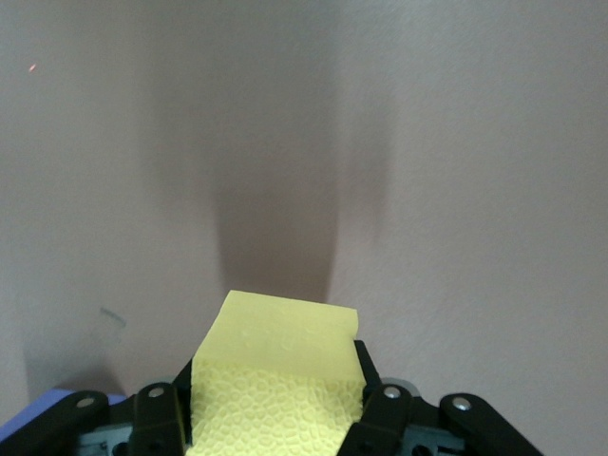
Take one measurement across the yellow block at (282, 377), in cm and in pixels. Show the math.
Actual span ≈ 5.6 cm
Opposite edges: (192, 372), (364, 382)
Span in pixels = √((364 - 192)² + (382 - 372)²) = 172 px
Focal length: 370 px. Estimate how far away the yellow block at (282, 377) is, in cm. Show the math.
Depth = focal length · actual span / span in pixels = 370 · 5.6 / 172 = 12.0 cm
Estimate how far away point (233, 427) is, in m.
0.120
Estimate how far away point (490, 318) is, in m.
0.222
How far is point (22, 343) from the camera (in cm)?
25.8
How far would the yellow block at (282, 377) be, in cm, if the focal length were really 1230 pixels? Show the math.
Depth = focal length · actual span / span in pixels = 1230 · 5.6 / 172 = 40.0 cm
